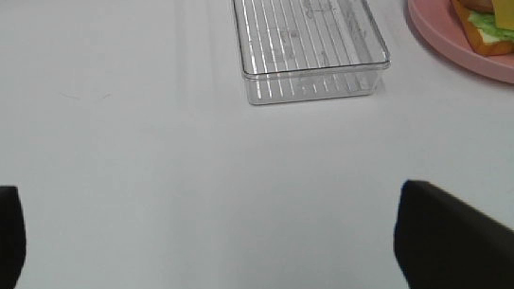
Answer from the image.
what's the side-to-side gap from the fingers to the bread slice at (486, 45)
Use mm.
Right: 271 millimeters.
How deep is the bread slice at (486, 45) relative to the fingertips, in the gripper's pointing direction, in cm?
33.4 centimeters.
